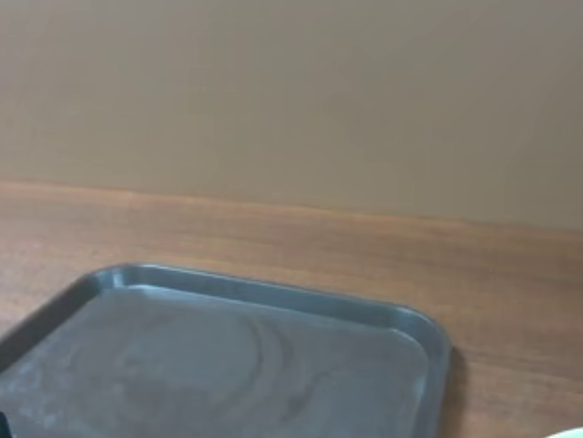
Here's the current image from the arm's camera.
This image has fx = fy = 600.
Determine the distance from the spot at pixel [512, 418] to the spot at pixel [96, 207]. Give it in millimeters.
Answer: 483 mm
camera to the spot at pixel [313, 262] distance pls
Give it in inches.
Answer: 21.3 in
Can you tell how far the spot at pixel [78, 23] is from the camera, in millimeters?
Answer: 639 mm
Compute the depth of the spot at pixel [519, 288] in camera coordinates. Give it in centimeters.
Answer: 49.5 cm
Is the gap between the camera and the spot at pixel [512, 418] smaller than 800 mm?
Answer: yep
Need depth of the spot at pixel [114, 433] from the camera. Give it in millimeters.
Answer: 350 mm
